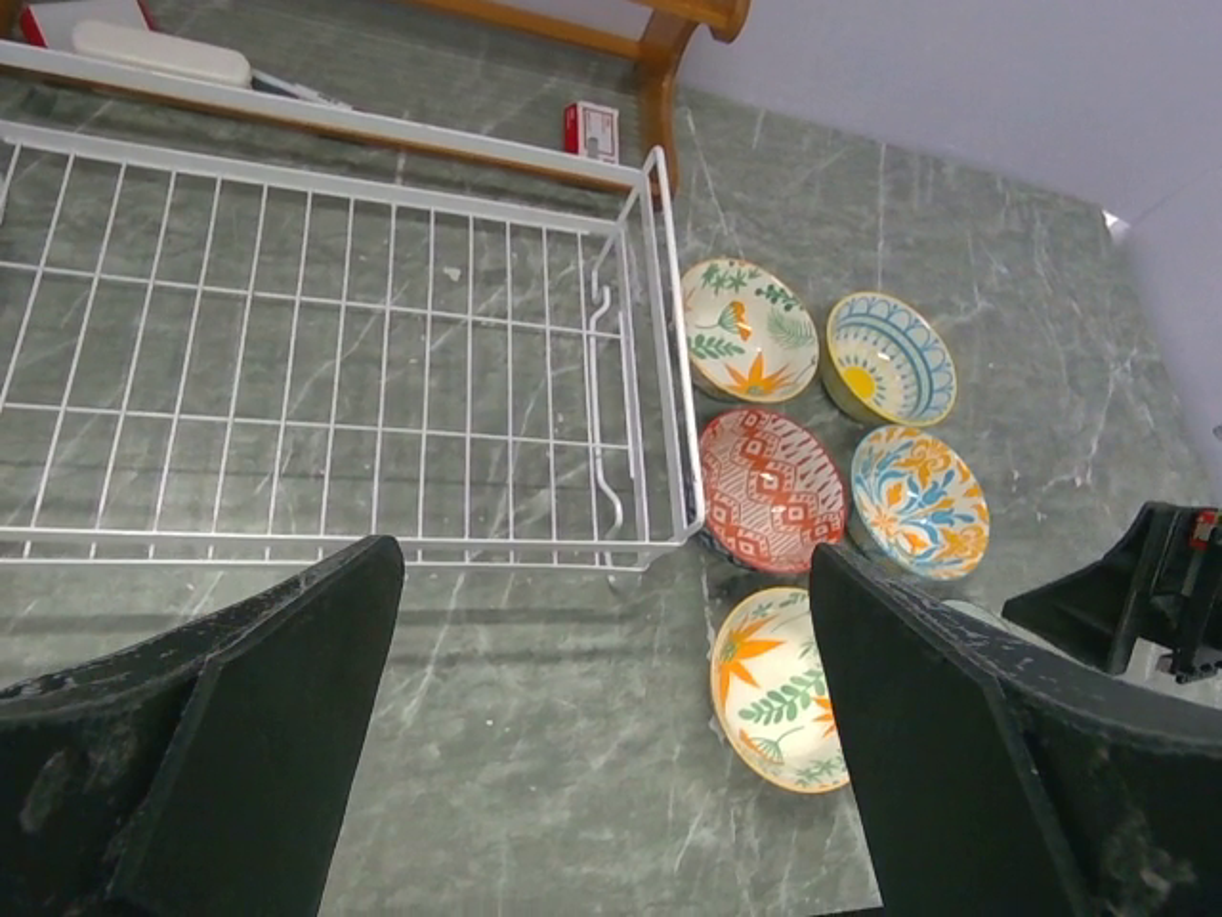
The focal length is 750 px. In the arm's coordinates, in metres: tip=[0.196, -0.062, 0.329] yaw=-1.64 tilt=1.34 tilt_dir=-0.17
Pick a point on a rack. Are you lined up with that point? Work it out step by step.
Rack: pixel (270, 363)
Going straight down, the gripper lands at: (415, 727)
Offset right in the picture ≈ -0.117 m
Offset up in the picture ≈ 0.215 m
Picture right, in the arm's axes = (cos(yaw), sin(yaw)) = (cos(-1.64), sin(-1.64)) = (-0.069, -0.998)
Picture up, in the arm's axes = (-sin(yaw), cos(yaw)) = (0.998, -0.069)
Move = offset right × picture right + offset up × picture up = -0.117 × (-0.069, -0.998) + 0.215 × (0.998, -0.069) = (0.223, 0.102) m
Goal = tip + move = (0.196, -0.062) + (0.223, 0.102) = (0.419, 0.040) m
Length of the move = √(0.223² + 0.102²) = 0.245 m
Lined up (within 0.02 m)? 0.245 ≥ 0.02, so no
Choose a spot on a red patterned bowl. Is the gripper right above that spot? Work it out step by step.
Red patterned bowl: pixel (774, 488)
Going straight down, the gripper lands at: (415, 727)
Offset right in the picture ≈ 0.234 m
Offset up in the picture ≈ 0.175 m
Picture right, in the arm's axes = (cos(yaw), sin(yaw)) = (cos(-1.64), sin(-1.64)) = (-0.069, -0.998)
Picture up, in the arm's axes = (-sin(yaw), cos(yaw)) = (0.998, -0.069)
Move = offset right × picture right + offset up × picture up = 0.234 × (-0.069, -0.998) + 0.175 × (0.998, -0.069) = (0.159, -0.246) m
Goal = tip + move = (0.196, -0.062) + (0.159, -0.246) = (0.355, -0.308) m
Length of the move = √(0.159² + (-0.246)²) = 0.293 m
Lined up (within 0.02 m)? 0.293 ≥ 0.02, so no
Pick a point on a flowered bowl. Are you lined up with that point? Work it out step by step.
Flowered bowl: pixel (770, 686)
Going straight down, the gripper lands at: (415, 727)
Offset right in the picture ≈ 0.224 m
Offset up in the picture ≈ 0.035 m
Picture right, in the arm's axes = (cos(yaw), sin(yaw)) = (cos(-1.64), sin(-1.64)) = (-0.069, -0.998)
Picture up, in the arm's axes = (-sin(yaw), cos(yaw)) = (0.998, -0.069)
Move = offset right × picture right + offset up × picture up = 0.224 × (-0.069, -0.998) + 0.035 × (0.998, -0.069) = (0.019, -0.226) m
Goal = tip + move = (0.196, -0.062) + (0.019, -0.226) = (0.215, -0.288) m
Length of the move = √(0.019² + (-0.226)²) = 0.227 m
Lined up (within 0.02 m)? 0.227 ≥ 0.02, so no
